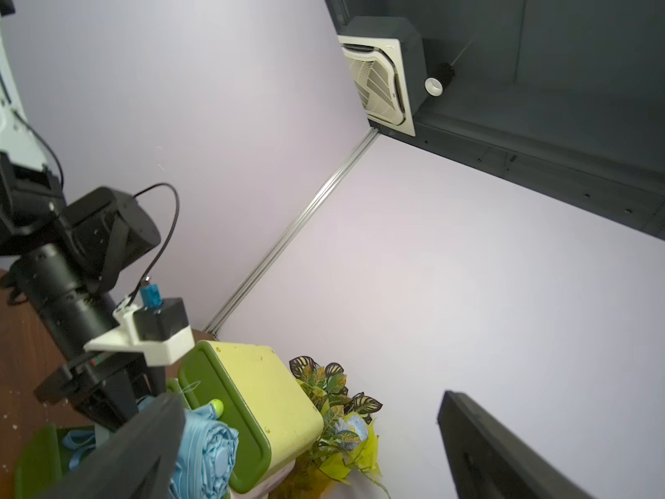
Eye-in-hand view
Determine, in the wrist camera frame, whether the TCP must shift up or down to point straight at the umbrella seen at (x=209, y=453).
Down
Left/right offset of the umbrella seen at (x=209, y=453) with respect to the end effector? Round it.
Left: 8 cm
